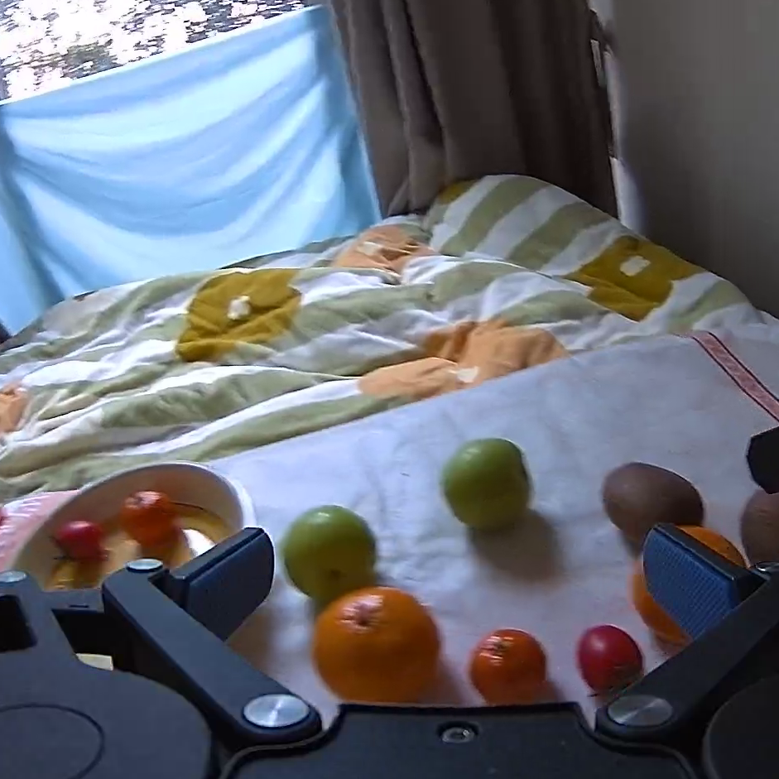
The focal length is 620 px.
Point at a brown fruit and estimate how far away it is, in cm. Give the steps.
Location: (640, 493)
Opposite edges: (607, 515), (691, 483)
Apparent span = √((691 - 607)² + (515 - 483)²) = 90 px
True span ≈ 5.0 cm
Depth = focal length × true span / apparent span = 620 × 5.0 / 90 = 34.4 cm
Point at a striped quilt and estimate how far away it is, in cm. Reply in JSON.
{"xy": [203, 367], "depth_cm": 95.5}
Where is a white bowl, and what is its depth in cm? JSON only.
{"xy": [194, 486], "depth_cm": 40.0}
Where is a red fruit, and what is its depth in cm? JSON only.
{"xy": [608, 654], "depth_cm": 25.5}
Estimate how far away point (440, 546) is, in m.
0.357
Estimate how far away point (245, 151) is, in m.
1.441
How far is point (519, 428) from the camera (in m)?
0.441
